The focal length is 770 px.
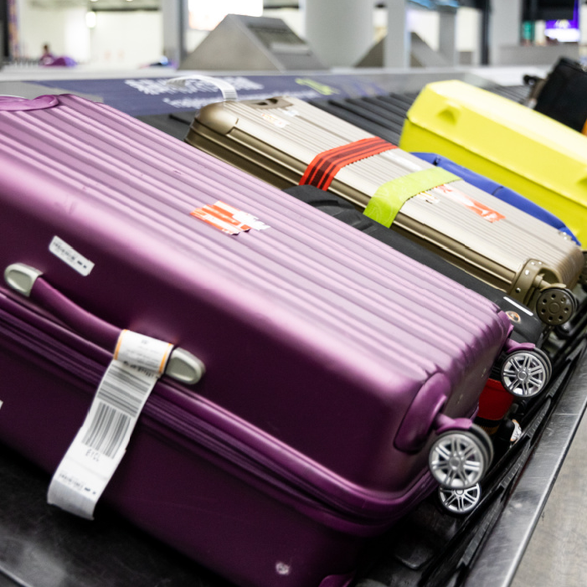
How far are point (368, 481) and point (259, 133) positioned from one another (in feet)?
3.09

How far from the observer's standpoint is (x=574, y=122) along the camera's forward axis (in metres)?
3.29

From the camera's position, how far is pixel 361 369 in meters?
0.80

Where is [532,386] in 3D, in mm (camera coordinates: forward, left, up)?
(1084, -336, -130)

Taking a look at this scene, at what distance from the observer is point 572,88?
3.32m

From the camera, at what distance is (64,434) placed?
3.17 feet

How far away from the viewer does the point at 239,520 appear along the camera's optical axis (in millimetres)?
871

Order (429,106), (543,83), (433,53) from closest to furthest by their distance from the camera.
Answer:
1. (429,106)
2. (543,83)
3. (433,53)

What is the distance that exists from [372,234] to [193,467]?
0.66m

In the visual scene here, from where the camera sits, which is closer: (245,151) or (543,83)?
(245,151)

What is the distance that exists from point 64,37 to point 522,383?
2850cm

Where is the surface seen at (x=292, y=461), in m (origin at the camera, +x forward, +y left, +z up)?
(0.82, 0.00, -0.18)

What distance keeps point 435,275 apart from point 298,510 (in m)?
0.47

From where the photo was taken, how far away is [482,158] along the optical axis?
7.74 ft

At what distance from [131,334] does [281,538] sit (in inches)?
11.1

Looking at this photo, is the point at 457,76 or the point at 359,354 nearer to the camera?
the point at 359,354

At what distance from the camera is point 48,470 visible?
1005 millimetres

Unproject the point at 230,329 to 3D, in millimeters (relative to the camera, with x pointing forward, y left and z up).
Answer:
(833, 68, -39)

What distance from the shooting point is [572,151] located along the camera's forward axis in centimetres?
231

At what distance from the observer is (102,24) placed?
87.9ft

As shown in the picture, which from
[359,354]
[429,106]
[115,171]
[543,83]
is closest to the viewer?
[359,354]

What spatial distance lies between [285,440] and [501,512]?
1.18ft

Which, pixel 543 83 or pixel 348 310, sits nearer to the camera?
pixel 348 310
